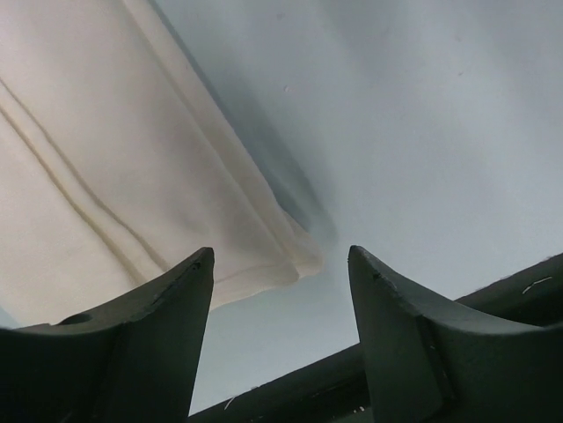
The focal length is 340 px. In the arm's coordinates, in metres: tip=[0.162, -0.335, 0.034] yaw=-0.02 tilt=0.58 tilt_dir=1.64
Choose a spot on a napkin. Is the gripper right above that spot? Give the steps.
Napkin: at (98, 150)
Where the gripper would land: (283, 233)
Gap right in the picture: about -0.090 m
Gap up in the picture: about 0.042 m
Picture right, in the arm's axes = (cos(yaw), sin(yaw)) = (cos(-0.02), sin(-0.02)) = (1.000, -0.020)
Picture up, in the arm's axes = (-sin(yaw), cos(yaw)) = (0.020, 1.000)
Move = gap right * picture right + gap up * picture up = -0.090 * (1.000, -0.020) + 0.042 * (0.020, 1.000) = (-0.089, 0.044) m
Target = tip + move = (0.162, -0.335) + (-0.089, 0.044) = (0.073, -0.291) m
Length of the move = sqrt((-0.089)^2 + 0.044^2) = 0.099 m
Lined up (within 0.02 m)? 0.099 >= 0.02, so no
